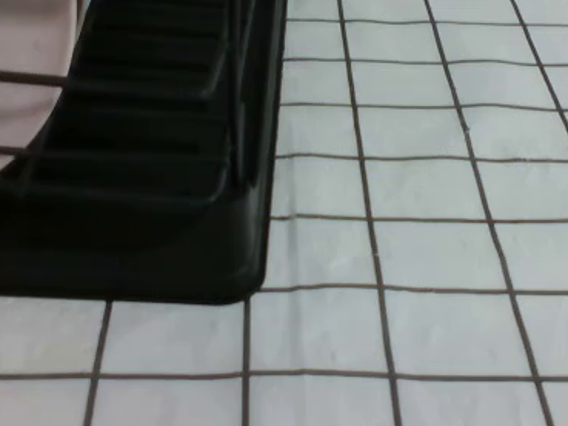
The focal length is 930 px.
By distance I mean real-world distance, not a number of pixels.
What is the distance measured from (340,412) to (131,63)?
213 millimetres

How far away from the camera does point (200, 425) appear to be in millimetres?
314

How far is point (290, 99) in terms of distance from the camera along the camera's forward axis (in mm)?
454

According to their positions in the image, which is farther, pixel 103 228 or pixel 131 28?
pixel 131 28

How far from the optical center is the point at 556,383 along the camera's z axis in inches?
13.18

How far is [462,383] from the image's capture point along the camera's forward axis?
333 millimetres

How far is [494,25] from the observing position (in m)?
0.52

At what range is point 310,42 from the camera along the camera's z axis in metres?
0.50

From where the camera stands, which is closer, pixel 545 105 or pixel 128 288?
pixel 128 288

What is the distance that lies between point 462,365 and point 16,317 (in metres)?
0.16

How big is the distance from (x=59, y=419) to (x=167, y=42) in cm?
21.8

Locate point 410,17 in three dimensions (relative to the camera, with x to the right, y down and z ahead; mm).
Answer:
(71, -110, 520)

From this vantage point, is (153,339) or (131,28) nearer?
(153,339)

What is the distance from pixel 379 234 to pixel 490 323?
60 mm

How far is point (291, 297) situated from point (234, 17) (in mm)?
116

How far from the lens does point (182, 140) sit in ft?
1.32

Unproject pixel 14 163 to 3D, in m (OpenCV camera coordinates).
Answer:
(-0.101, -0.019, 0.352)

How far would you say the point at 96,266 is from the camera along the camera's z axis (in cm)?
34.6

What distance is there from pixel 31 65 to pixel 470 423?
200mm

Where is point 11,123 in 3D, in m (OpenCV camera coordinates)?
(-0.099, -0.033, 0.340)

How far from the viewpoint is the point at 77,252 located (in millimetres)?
345
